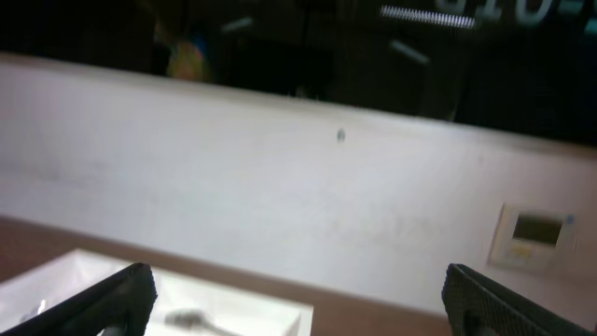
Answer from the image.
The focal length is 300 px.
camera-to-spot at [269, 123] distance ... 65 centimetres
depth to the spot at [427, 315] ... 62 centimetres
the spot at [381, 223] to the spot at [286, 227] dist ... 20 centimetres
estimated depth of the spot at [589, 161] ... 57 centimetres
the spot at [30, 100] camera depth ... 71 centimetres
